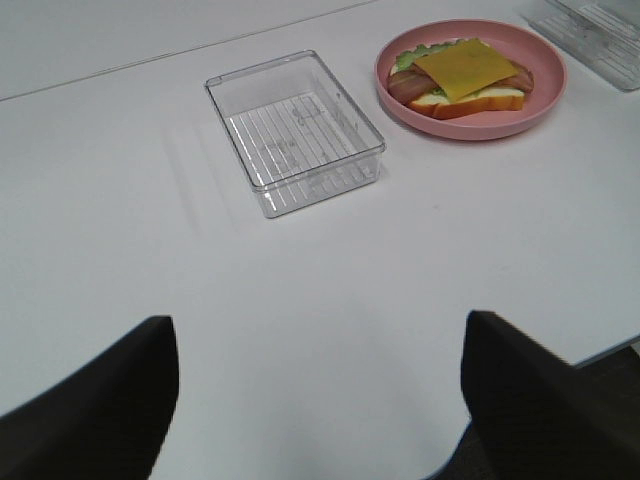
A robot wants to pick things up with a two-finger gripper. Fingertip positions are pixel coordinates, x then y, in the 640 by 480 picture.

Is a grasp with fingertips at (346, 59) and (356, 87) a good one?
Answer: No

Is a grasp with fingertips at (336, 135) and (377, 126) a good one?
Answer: Yes

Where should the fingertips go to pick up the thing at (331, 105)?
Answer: [[316, 112], [355, 95]]

